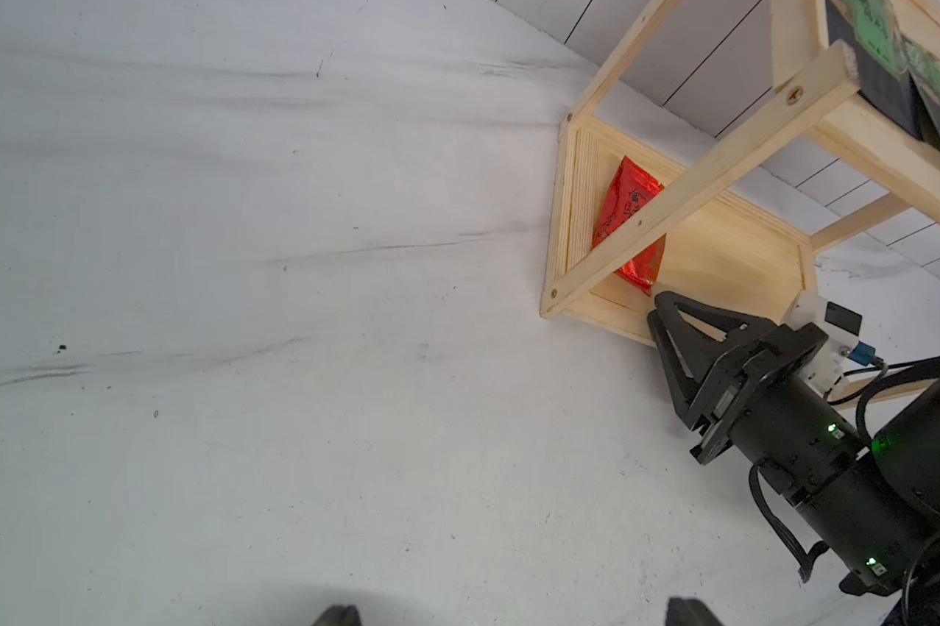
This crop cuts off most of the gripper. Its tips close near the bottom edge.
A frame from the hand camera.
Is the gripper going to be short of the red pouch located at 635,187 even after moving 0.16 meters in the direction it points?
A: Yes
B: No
A
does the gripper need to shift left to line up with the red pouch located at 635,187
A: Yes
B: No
B
